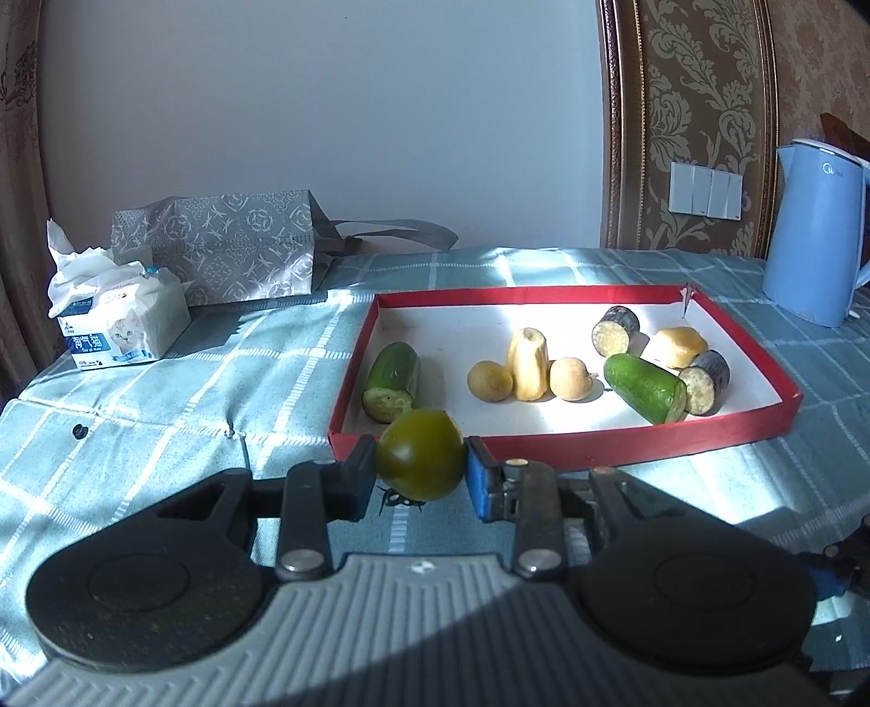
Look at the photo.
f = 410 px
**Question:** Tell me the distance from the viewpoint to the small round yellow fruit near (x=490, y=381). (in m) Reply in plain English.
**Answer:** The camera sees the small round yellow fruit near (x=490, y=381) at a depth of 0.256 meters.

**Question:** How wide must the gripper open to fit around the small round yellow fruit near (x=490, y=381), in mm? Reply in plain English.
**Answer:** The true width of the small round yellow fruit near (x=490, y=381) is 31 millimeters.

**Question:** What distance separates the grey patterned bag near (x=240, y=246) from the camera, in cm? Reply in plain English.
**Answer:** The z-distance from the camera to the grey patterned bag near (x=240, y=246) is 42.7 centimeters.

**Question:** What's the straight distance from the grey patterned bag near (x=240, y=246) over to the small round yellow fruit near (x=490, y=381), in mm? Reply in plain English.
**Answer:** Taking depth into account, the grey patterned bag near (x=240, y=246) and the small round yellow fruit near (x=490, y=381) are 336 millimeters apart.

